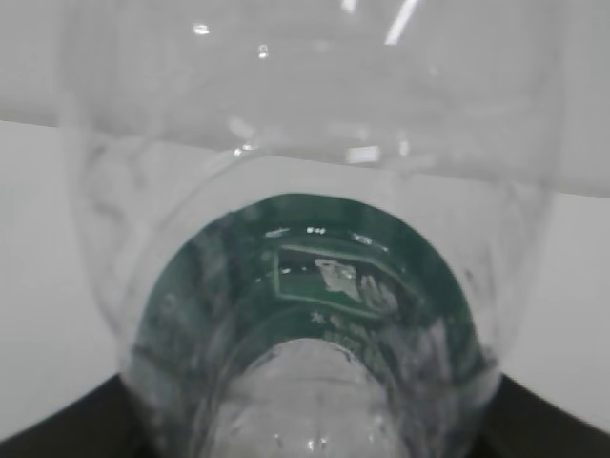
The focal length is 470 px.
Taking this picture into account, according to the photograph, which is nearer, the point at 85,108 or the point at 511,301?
the point at 511,301

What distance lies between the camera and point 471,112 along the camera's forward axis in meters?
0.383

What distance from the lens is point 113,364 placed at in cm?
22.9

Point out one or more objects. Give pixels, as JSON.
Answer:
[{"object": "bottle", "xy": [305, 191]}]

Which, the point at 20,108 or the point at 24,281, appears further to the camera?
the point at 20,108

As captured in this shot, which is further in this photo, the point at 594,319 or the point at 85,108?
the point at 85,108

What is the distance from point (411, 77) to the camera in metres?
0.377

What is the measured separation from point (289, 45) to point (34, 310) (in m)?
0.261

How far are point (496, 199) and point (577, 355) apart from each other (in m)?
0.144

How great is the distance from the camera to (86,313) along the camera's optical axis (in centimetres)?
25.6

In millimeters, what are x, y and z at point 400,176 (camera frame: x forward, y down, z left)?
(380, -29, -75)

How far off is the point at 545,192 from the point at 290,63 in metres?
0.226

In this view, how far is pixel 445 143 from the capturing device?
392 millimetres

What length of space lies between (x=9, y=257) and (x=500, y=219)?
12.85 inches

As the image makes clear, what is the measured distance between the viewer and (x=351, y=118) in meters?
0.395

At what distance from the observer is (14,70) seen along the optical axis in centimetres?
42.9

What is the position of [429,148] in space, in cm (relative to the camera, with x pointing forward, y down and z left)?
(39.4, -5.4, -10.2)

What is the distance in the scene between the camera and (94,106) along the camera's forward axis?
1.368ft
